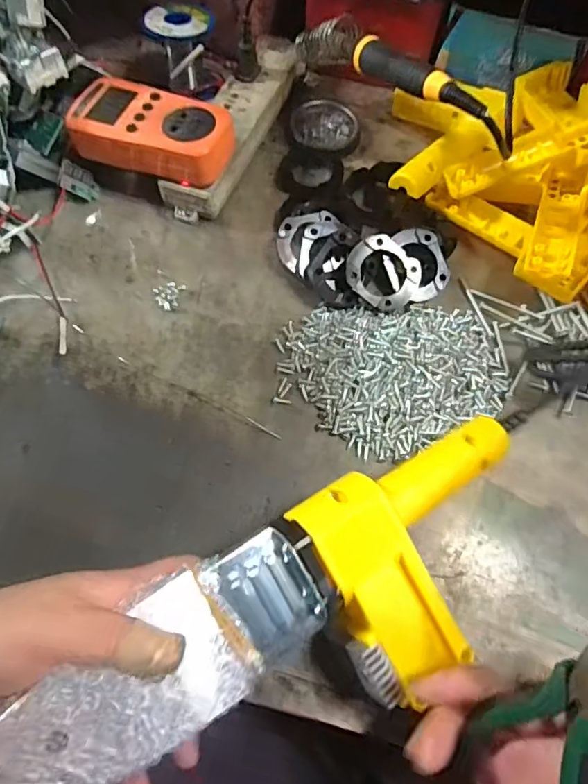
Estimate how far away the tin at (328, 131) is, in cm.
47.7
